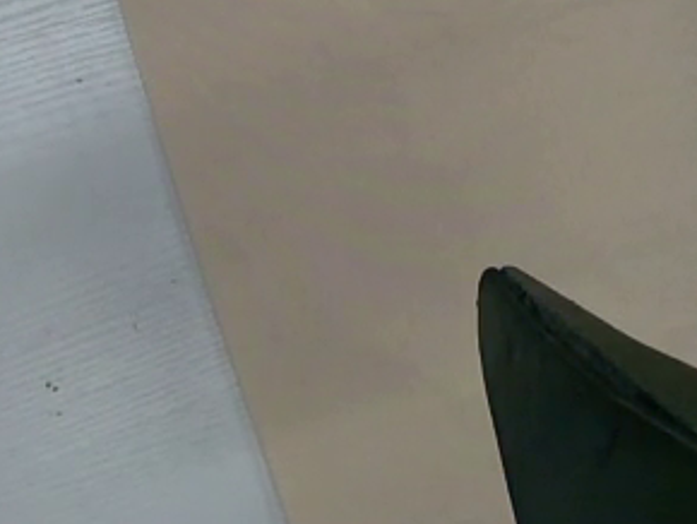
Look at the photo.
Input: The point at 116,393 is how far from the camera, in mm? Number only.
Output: 360
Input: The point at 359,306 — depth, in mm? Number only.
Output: 375
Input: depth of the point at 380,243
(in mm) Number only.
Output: 372
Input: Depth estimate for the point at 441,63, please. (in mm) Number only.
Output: 364
